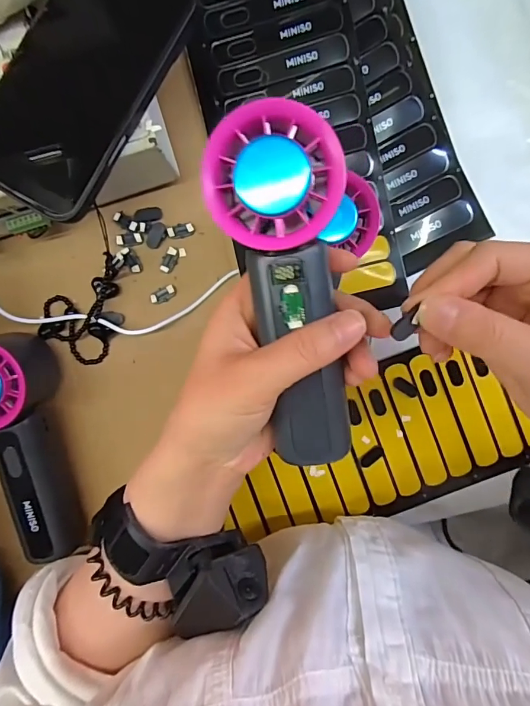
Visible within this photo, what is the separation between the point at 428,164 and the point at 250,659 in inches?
12.04

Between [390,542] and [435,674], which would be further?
[390,542]

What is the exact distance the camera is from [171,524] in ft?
0.73

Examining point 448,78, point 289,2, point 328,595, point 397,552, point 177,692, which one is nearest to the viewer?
point 177,692

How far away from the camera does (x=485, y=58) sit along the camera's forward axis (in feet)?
1.00

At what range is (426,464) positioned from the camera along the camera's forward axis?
1.035ft

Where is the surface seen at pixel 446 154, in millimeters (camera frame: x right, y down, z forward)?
(125, -136, 288)

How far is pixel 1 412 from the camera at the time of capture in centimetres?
27.3

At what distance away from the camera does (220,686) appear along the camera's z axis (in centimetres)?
18.5

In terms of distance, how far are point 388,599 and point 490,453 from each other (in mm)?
144

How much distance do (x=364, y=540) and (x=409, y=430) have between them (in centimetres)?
9.6

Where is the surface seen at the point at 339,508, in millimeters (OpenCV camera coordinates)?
(53, 111, 316)

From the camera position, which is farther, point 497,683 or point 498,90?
point 498,90

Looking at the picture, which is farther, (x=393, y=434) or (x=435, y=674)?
(x=393, y=434)

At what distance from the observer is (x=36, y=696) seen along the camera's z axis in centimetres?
23.6

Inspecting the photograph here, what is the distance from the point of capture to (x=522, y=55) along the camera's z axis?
0.30 meters

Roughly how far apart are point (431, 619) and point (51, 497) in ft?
0.81

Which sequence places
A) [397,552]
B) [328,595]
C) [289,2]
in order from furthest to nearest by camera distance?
[289,2], [397,552], [328,595]

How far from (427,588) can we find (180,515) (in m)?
0.13

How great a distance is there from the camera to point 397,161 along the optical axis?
0.30 metres

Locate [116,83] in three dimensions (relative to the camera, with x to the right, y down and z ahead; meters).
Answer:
(-0.097, -0.177, 0.275)

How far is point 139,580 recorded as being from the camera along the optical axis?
0.23 m

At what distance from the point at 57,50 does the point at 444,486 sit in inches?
14.77
